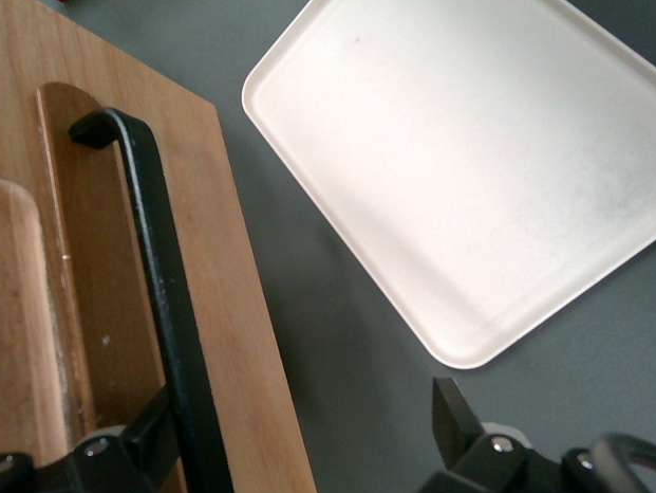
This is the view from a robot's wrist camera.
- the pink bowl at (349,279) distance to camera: no pink bowl in this image
- black handle (x, y): (162,267)
- line length the surface at (56,67) to the surface at (424,17): 32.7 cm
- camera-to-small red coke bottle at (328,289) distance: no small red coke bottle in view
